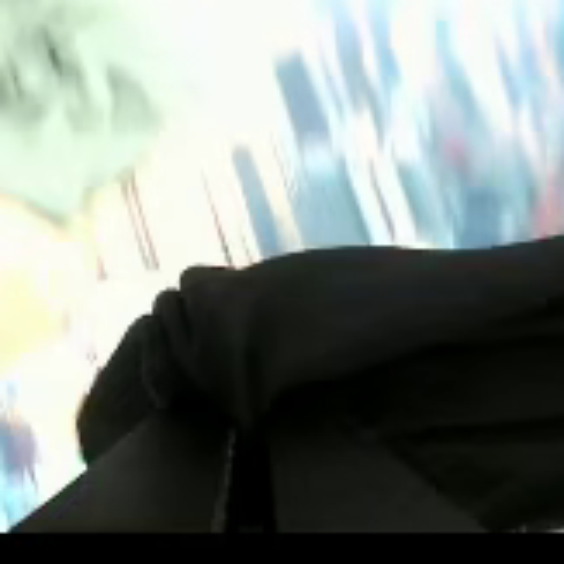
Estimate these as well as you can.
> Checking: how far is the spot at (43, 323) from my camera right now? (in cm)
69.4
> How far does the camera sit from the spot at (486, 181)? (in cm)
77.7
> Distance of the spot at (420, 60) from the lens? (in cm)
82.6
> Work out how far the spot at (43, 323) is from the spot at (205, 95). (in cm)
26.7
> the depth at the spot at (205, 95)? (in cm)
78.8
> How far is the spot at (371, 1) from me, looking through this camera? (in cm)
84.6
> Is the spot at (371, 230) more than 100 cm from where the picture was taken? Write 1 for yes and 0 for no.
0
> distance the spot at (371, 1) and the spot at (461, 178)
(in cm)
21.6
